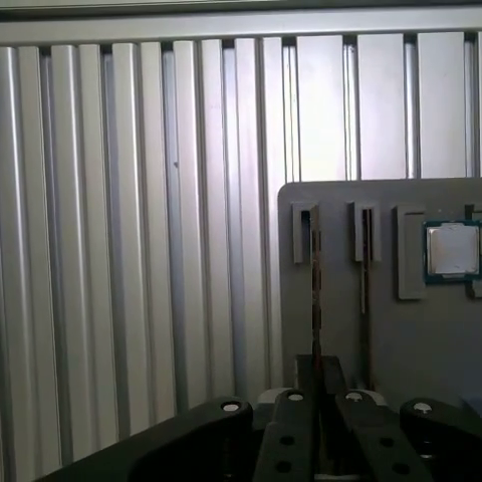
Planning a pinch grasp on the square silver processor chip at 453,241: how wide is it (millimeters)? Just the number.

32

